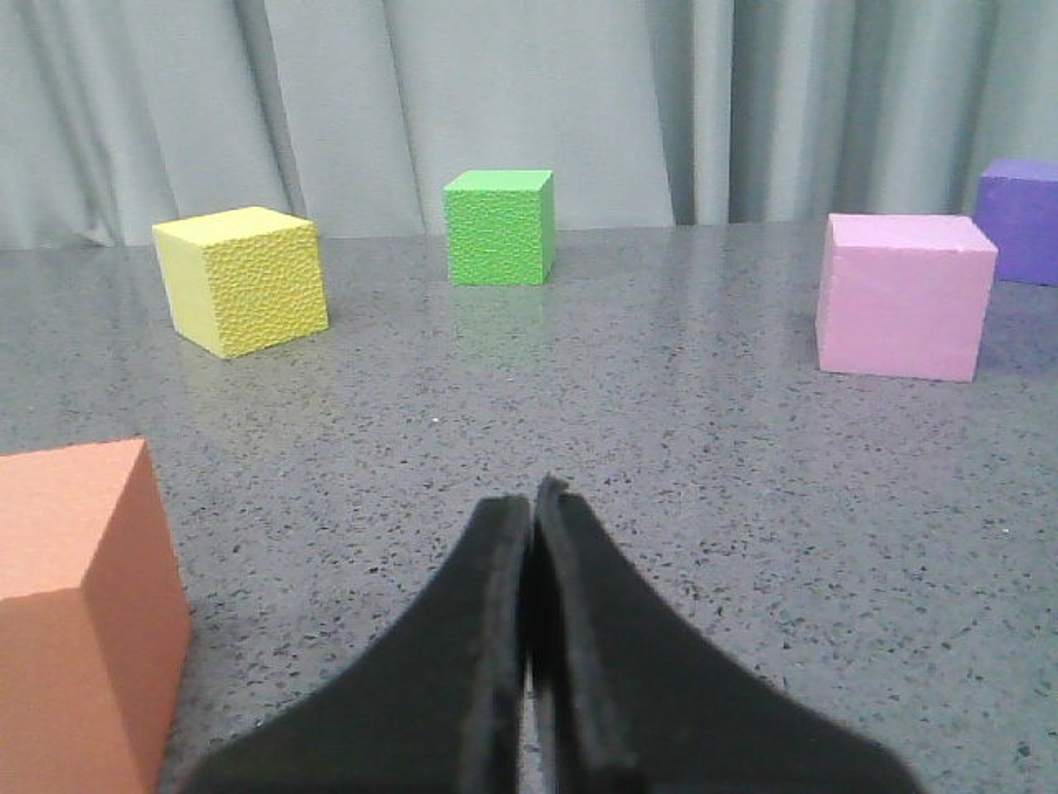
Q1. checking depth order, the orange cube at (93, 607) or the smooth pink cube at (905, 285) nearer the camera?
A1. The orange cube.

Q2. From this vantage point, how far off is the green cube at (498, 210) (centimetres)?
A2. About 48.9 centimetres.

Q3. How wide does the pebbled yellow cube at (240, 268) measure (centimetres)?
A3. About 8.5 centimetres.

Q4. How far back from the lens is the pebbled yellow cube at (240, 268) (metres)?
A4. About 0.403 metres.

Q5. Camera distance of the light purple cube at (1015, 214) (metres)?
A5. About 0.464 metres.

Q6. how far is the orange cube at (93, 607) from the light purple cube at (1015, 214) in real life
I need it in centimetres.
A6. About 49.0 centimetres.

